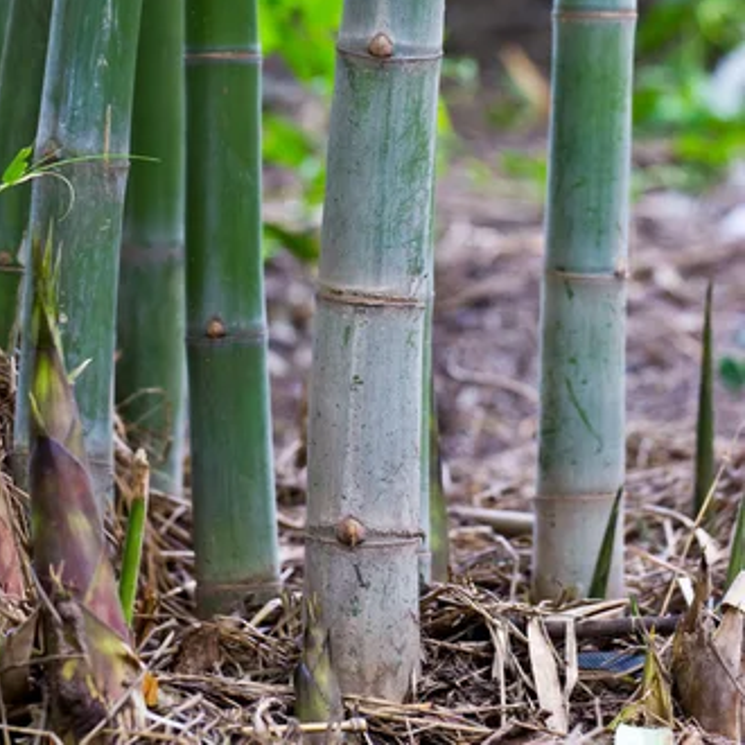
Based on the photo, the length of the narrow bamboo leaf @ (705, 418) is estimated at 0.7 ft.
